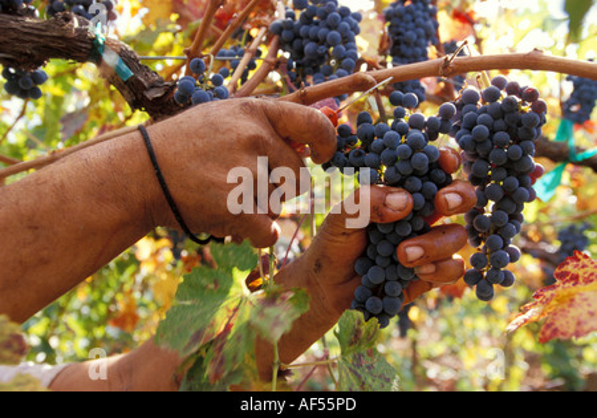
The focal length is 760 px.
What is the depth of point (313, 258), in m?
0.48
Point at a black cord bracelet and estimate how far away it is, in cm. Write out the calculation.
Pixel: (169, 195)
Edges: (138, 126), (200, 244)
Size in the image = sqrt((200 - 138)^2 + (244 - 126)^2) = 133 px
Physical size: about 7.5 cm
Depth = focal length * physical size / size in the image = 760 * 7.5 / 133 = 42.9 cm
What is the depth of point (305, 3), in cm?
54.4
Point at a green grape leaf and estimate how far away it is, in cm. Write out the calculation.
Pixel: (226, 320)
Edges: (181, 389), (256, 256)
Size in the image = sqrt((256 - 181)^2 + (389 - 256)^2) = 153 px
Physical size: about 7.6 cm
Depth = focal length * physical size / size in the image = 760 * 7.6 / 153 = 37.8 cm
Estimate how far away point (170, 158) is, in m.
0.43
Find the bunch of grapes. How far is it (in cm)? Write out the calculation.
Pixel: (403, 171)
Edges: (380, 325), (403, 94)
Size in the image = sqrt((403 - 380)^2 + (325 - 94)^2) = 232 px
Physical size: about 13.3 cm
Depth = focal length * physical size / size in the image = 760 * 13.3 / 232 = 43.6 cm
